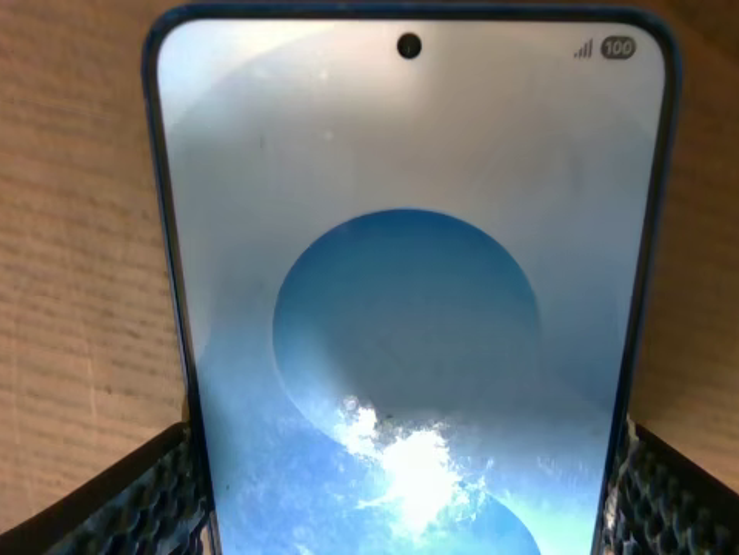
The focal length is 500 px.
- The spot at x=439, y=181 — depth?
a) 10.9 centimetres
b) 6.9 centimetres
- b)
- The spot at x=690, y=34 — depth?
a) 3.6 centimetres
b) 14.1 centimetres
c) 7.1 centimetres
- c)
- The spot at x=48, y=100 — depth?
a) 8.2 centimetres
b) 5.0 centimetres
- a)
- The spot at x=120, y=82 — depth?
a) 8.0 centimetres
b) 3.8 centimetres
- a)
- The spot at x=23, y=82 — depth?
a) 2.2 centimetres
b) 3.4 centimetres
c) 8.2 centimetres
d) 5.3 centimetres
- c)
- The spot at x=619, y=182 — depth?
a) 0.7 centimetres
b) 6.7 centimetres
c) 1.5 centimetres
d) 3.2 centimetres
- b)
